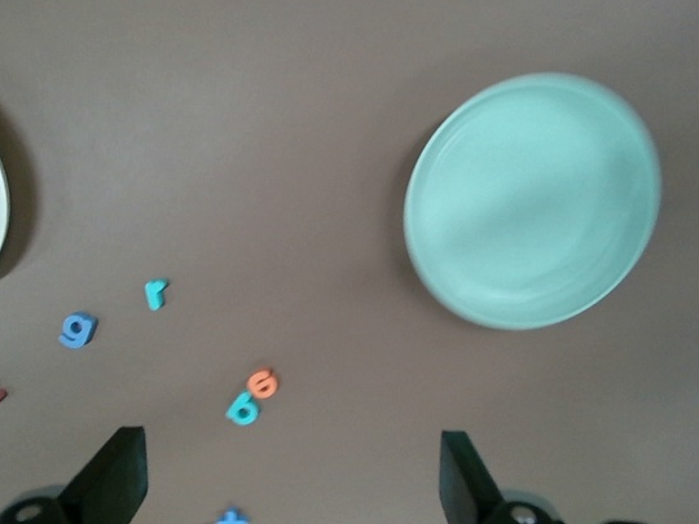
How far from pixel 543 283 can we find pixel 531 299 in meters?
0.017

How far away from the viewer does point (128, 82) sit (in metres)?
0.386

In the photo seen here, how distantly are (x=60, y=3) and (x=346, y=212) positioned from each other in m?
0.272

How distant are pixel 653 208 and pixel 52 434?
569 millimetres

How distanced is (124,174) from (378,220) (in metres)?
0.214

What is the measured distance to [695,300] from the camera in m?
0.449

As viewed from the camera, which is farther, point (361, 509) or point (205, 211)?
point (361, 509)

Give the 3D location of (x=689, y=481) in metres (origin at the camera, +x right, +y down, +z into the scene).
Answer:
(0.334, 0.216, 0.502)

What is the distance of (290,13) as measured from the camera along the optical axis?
1.235 ft

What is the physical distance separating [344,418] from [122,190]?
11.22 inches

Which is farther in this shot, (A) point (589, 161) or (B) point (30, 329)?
(B) point (30, 329)

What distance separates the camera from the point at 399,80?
1.286 feet

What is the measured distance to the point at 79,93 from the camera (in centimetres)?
38.7

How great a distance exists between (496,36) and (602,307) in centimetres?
24.8

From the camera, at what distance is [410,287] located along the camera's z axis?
43.9 cm

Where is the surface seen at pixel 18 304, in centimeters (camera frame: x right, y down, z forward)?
(-29.5, 3.8, 43.3)

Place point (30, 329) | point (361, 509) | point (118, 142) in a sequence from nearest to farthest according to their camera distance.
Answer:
point (118, 142) → point (30, 329) → point (361, 509)

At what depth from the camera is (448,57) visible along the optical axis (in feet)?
1.274

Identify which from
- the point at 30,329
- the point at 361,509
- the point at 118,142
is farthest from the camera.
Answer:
the point at 361,509

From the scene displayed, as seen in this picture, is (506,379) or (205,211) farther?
(506,379)

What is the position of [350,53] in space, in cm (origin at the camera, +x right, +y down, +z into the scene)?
(0.0, -16.1, 38.5)

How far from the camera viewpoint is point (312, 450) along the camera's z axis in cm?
48.2

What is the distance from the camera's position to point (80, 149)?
399 mm
